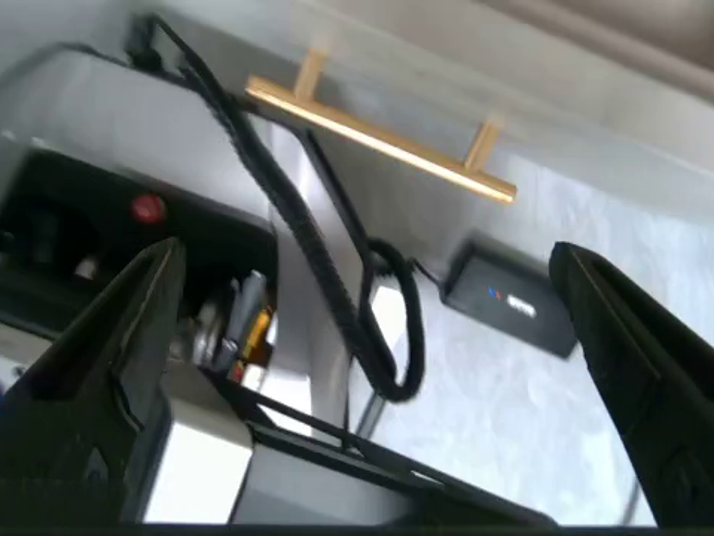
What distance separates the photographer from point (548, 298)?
0.731 meters

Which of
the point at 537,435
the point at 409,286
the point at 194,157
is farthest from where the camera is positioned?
the point at 537,435

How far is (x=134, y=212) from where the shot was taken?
1.613 feet

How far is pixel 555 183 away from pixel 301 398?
1.541 feet

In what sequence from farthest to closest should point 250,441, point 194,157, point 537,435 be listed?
point 537,435 → point 194,157 → point 250,441

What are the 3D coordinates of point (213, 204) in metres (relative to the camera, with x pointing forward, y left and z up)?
(0.488, 0.147, 0.065)

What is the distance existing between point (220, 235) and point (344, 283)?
138 mm

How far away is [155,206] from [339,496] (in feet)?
1.118

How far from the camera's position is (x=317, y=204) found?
47.9 centimetres

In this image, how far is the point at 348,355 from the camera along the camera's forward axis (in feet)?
1.775

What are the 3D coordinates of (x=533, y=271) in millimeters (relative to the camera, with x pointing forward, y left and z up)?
(734, -261, -5)

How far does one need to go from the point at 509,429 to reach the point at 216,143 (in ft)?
2.219

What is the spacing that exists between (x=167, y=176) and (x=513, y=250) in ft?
1.646

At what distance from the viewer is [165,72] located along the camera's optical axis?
1.554 ft

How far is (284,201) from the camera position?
46.4 cm

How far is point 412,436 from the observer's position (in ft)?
2.839

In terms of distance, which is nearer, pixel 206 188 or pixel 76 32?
pixel 206 188

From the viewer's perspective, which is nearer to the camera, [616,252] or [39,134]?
[39,134]

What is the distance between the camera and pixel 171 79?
466 mm

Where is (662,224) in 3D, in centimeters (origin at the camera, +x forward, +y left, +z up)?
(72.0, -44.2, 6.4)

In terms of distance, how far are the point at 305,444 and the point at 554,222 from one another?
56.0 centimetres

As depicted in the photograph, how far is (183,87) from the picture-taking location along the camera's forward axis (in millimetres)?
465
